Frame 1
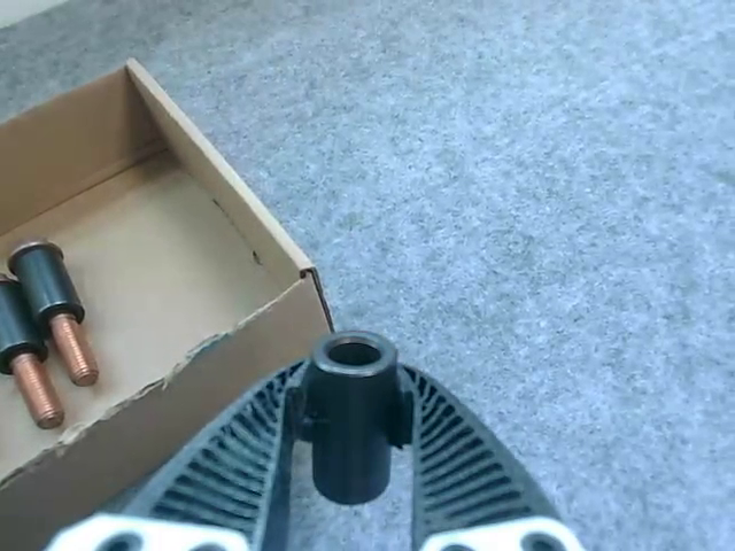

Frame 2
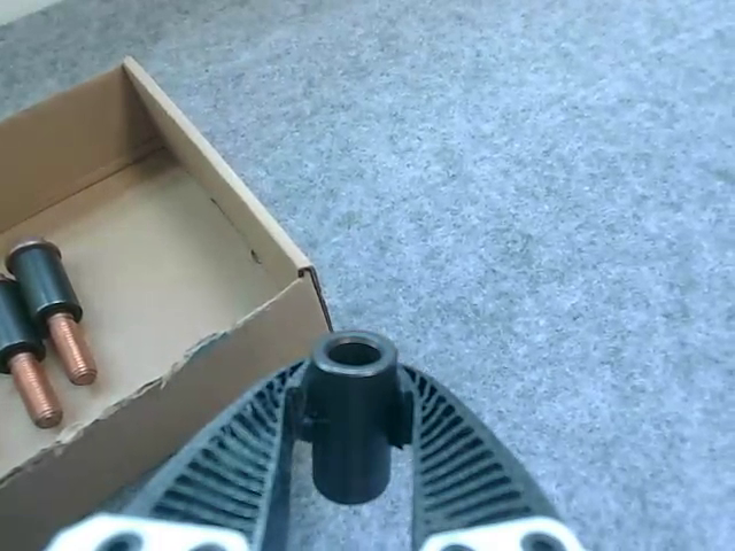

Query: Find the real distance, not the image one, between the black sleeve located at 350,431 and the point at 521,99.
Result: ~0.217 m
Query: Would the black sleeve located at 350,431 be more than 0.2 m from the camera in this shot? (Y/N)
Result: N
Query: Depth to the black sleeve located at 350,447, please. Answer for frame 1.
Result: ~0.118 m
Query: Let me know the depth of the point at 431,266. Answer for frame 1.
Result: ~0.219 m
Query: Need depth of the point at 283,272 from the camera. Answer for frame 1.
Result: ~0.189 m
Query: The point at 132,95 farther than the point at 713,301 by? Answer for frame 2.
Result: ~0.043 m
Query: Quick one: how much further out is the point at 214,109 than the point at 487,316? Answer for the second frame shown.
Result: ~0.083 m
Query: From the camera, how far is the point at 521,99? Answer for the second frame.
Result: ~0.272 m
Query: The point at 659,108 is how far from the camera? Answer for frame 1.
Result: ~0.263 m
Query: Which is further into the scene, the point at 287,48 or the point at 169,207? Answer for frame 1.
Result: The point at 287,48
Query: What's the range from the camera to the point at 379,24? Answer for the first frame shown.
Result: ~0.322 m
